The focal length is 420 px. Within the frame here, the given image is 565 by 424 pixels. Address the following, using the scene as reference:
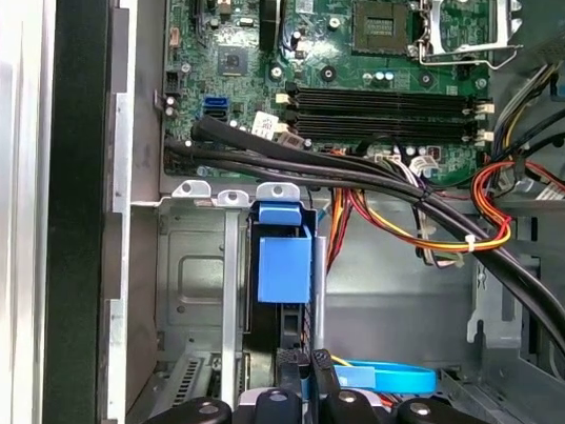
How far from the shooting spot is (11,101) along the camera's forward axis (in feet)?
1.022

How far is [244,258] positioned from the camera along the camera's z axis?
0.570 ft

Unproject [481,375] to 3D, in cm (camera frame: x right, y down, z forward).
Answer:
(15.4, 12.6, 32.4)

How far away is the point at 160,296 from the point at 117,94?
19.7cm

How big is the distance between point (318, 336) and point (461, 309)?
0.670ft

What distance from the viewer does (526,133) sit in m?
0.304

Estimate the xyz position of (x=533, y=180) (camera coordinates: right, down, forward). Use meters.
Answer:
(0.173, -0.022, 0.284)

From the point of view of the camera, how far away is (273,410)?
10.4 centimetres

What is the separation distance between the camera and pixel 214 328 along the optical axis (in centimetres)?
31.8

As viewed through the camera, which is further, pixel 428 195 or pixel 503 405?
pixel 503 405

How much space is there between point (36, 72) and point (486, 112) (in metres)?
0.339

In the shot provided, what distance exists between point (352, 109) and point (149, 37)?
0.484 ft

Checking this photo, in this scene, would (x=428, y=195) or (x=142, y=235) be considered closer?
(x=428, y=195)

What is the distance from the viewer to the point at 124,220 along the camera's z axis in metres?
0.154

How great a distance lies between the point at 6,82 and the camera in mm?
311

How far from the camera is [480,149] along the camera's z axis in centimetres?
31.6

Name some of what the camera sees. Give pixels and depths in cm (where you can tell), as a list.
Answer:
- flat blue data cable (385, 377)
- disk (285, 266): 16.7 cm

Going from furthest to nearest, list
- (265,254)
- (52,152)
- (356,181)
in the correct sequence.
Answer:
(356,181)
(265,254)
(52,152)
